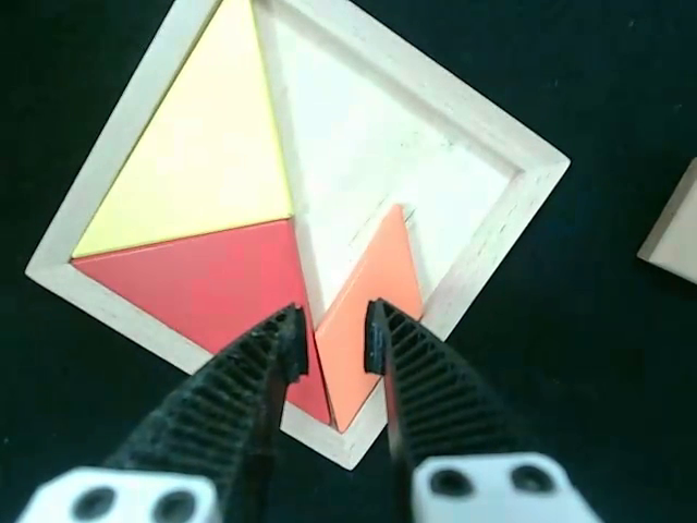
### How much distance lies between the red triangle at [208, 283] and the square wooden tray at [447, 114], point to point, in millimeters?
Just about 94mm.

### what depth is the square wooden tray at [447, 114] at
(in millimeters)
I'd say 158mm.

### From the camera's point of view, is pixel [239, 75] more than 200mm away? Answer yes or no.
No

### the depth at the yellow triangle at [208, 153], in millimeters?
It's roughly 155mm from the lens.

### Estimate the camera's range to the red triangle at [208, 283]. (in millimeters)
161mm, roughly.

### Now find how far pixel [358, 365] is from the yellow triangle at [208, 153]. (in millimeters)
Just about 84mm.

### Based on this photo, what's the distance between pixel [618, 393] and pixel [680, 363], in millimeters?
I'd say 24mm.

